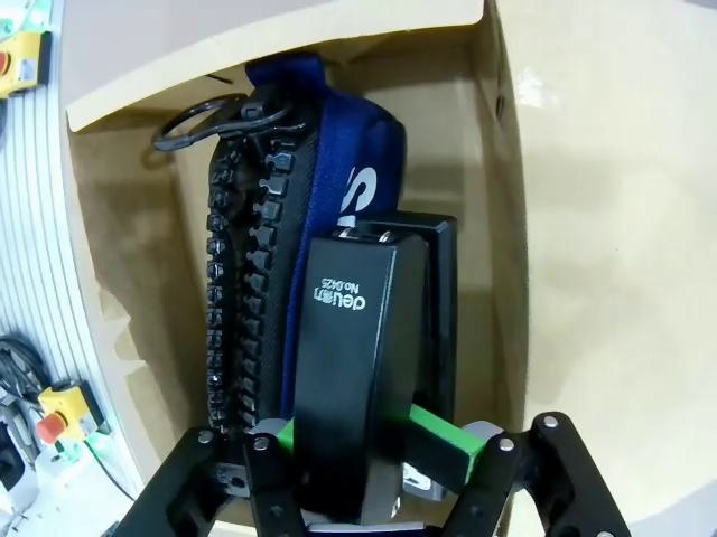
what depth is the black stapler at (361, 368) at
I need it in centimetres. A rough figure will do. Just the number.
9
what depth is the spot at (54, 135) at
I need it in centimetres. A rough figure will do. Just the number.
39
what depth is the spot at (202, 69) at
I need it in centimetres. A rough figure will do. Just the number.
13
what depth is the spot at (573, 441) at
I need it in centimetres. A rough figure will do. Just the number.
9
what depth is the spot at (672, 56) at
I need it in centimetres. A rough figure will do. Just the number.
9
what depth is the spot at (44, 255) at
I need it in centimetres. A rough figure will do. Just the number.
44
